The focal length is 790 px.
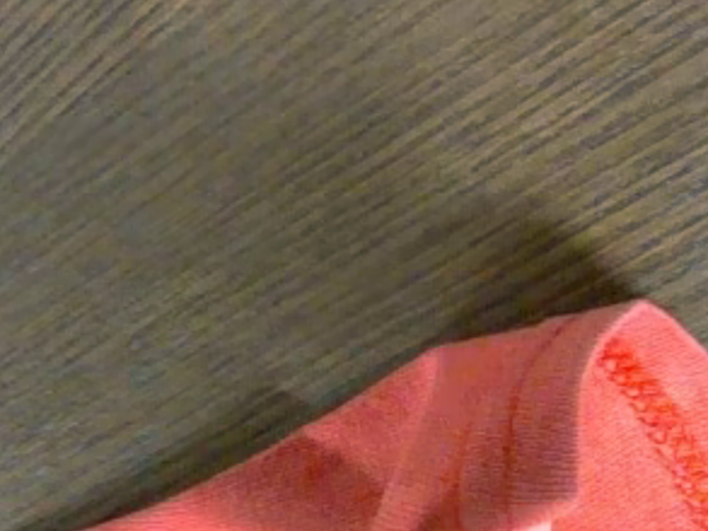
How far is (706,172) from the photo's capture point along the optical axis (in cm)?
10.7

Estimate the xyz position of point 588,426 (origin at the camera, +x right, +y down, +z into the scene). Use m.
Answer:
(0.033, 0.023, 0.108)

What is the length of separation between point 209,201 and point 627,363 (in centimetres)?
7.2

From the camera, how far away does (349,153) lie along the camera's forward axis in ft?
0.409

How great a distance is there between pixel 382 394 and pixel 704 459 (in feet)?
0.159

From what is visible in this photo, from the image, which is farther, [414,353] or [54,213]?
[54,213]

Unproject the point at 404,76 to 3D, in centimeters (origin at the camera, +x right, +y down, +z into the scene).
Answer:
(0.8, -2.9, 12.1)

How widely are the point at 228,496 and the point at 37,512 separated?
1.69 inches

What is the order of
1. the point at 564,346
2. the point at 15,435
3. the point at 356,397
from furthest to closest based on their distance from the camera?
the point at 15,435
the point at 356,397
the point at 564,346

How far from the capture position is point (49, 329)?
146 millimetres

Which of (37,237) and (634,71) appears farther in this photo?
(37,237)

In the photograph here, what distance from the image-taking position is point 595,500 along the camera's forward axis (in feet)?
0.358

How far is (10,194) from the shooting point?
14.6 centimetres

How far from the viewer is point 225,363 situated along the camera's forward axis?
134 millimetres

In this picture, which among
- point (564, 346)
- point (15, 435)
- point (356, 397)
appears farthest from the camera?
point (15, 435)

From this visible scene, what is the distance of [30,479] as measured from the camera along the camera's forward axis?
0.149 metres

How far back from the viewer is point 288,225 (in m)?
0.129

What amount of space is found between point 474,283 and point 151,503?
0.228 feet

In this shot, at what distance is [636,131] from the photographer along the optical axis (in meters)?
0.110

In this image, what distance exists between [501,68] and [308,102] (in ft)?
0.101

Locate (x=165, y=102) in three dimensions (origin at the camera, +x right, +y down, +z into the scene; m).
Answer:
(-0.031, -0.027, 0.135)

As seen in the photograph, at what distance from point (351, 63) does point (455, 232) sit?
31 mm
